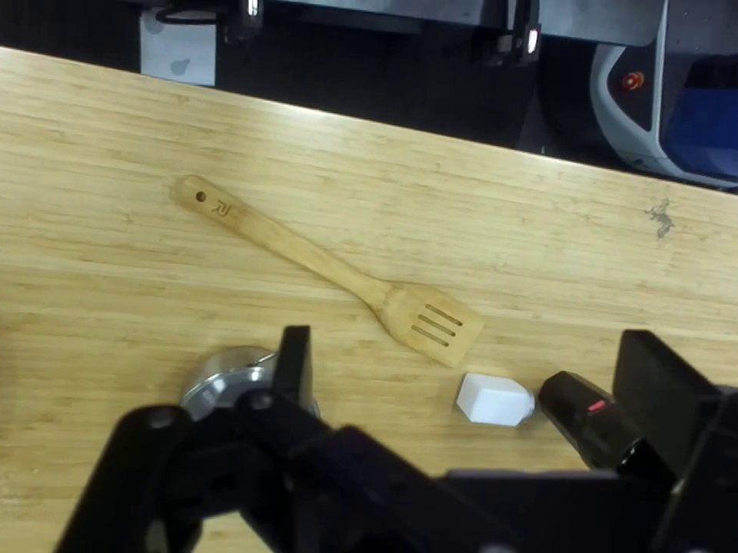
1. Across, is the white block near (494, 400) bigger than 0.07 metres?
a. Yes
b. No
b.
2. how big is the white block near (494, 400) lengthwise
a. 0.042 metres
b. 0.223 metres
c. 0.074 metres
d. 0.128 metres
c.
